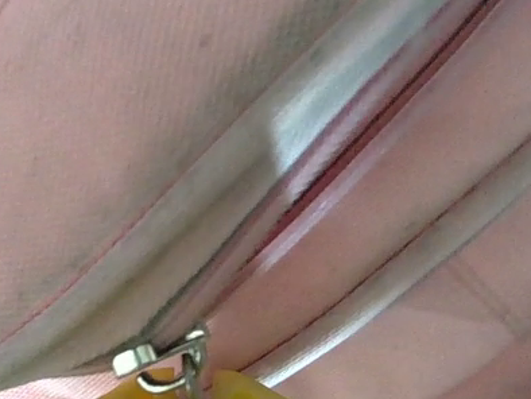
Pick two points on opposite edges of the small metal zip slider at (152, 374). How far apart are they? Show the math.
Actual span ≈ 1.3 cm
Opposite edges: (114, 373), (199, 376)
Apparent span = √((199 - 114)² + (376 - 373)²) = 85 px
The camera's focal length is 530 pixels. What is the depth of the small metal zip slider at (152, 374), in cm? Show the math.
Depth = focal length × actual span / apparent span = 530 × 1.3 / 85 = 8.1 cm
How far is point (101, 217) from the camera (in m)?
0.076
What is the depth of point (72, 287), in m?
0.077
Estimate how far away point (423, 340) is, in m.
0.100
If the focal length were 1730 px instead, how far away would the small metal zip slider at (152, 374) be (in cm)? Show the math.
Depth = focal length × actual span / apparent span = 1730 × 1.3 / 85 = 26.5 cm
